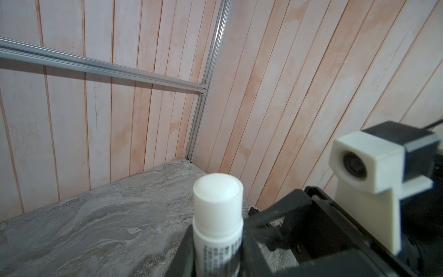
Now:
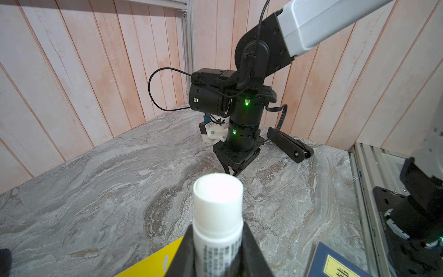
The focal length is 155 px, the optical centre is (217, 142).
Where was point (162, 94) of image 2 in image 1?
[165, 148]
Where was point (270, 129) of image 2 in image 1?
[251, 209]
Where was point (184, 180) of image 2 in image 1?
[168, 248]
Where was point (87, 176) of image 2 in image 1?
[77, 224]
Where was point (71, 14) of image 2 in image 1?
[118, 87]
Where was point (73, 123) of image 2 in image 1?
[82, 166]
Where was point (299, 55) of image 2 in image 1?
moved
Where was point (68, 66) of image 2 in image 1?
[99, 121]
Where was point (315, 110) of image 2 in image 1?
hidden
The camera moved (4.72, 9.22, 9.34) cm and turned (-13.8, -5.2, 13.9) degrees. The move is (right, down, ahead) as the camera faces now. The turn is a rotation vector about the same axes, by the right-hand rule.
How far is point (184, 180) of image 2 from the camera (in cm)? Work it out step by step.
In image 1: (168, 248)
Lens distortion: small, but non-square pixels can throw off triangulation
Depth by eye ≈ 39.9 cm
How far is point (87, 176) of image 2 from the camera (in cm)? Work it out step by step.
In image 1: (77, 224)
Lens distortion: small, but non-square pixels can throw off triangulation
Depth by eye ≈ 39.7 cm
